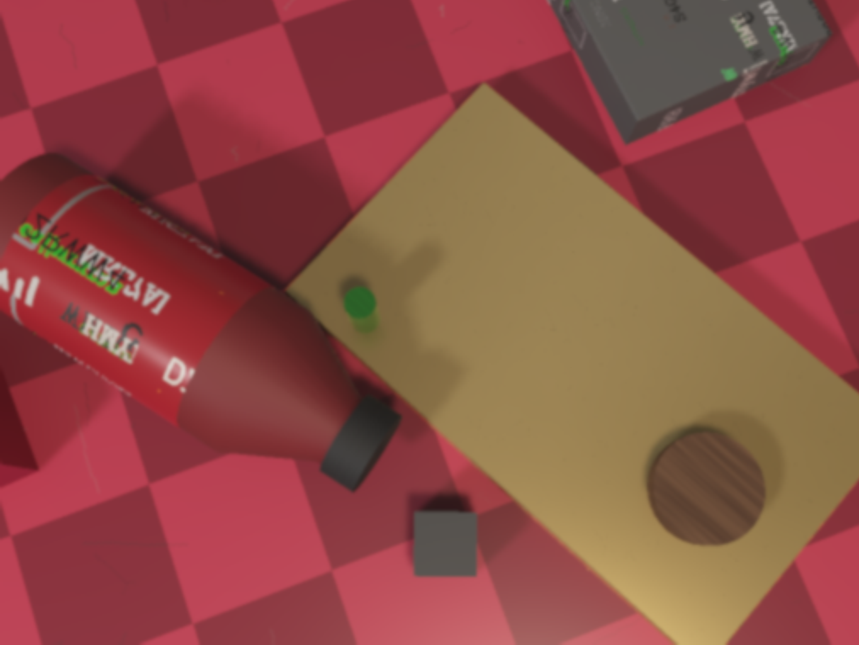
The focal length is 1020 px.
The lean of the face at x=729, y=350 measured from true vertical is 90 degrees.
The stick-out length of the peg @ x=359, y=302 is 2.5cm.
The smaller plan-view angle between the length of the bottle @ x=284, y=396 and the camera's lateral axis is 33 degrees.
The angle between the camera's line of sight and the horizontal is 78 degrees.
